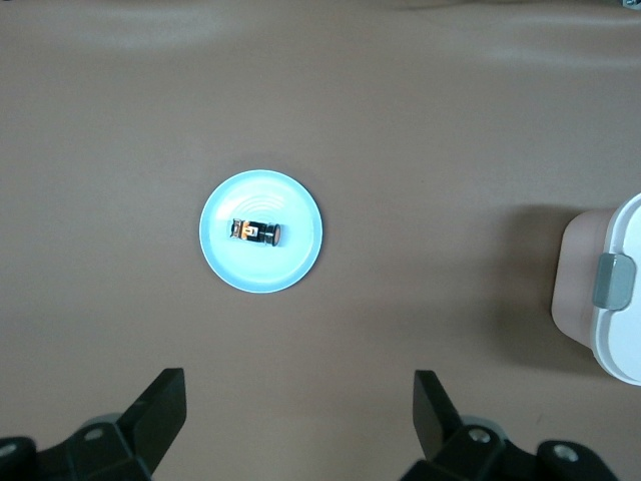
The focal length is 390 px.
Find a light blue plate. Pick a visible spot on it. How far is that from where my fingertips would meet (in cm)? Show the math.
Where the fingertips would meet: at (299, 391), depth ≈ 16.4 cm
Light blue plate: at (261, 195), depth ≈ 59.3 cm
Forward = object depth - fingertip depth = 59.3 - 16.4 = 42.9 cm
Right of the fingertips ≈ -8.4 cm
Down from the fingertips ≈ -13.7 cm
Distance = √(forward² + right² + down²) = √(42.9² + (-8.4)² + (-13.7)²) = 45.8 cm
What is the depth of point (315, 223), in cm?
58.7
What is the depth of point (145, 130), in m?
0.598
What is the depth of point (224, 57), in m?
0.592
